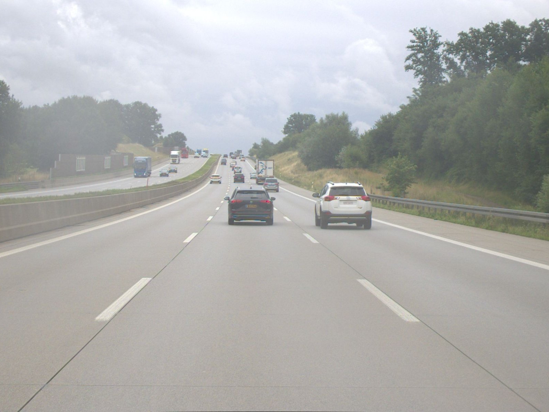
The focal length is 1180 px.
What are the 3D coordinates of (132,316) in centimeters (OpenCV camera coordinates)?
(-163, 125, 1347)

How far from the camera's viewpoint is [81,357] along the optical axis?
1043 cm

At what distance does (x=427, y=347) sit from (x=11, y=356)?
3.90 meters

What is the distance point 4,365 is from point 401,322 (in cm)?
500

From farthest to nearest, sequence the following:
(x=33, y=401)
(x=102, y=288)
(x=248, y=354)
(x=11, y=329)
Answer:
(x=102, y=288), (x=11, y=329), (x=248, y=354), (x=33, y=401)

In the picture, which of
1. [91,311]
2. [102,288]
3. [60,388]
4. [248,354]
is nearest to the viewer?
[60,388]

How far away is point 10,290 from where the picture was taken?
657 inches

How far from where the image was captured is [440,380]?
373 inches

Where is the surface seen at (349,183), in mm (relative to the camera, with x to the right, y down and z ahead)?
(2556, -745, 40135)

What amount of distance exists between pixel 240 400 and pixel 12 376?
6.77 feet

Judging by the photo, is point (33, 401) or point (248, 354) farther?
point (248, 354)

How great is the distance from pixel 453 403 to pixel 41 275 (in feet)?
40.1

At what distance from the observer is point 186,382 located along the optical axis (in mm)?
9158

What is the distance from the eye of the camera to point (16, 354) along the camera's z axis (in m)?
10.6

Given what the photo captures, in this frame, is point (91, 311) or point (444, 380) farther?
point (91, 311)

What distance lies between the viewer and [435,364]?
10.2 meters

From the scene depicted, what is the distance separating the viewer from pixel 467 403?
8422 mm

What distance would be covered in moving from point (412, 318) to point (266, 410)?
5932 millimetres

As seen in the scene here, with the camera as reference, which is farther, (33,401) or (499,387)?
(499,387)

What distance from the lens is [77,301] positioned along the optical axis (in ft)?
50.0

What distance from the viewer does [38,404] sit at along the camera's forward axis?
831 centimetres

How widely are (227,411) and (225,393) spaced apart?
25.2 inches

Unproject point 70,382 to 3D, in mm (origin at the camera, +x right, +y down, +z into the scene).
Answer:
(-1560, 1347, 8983)
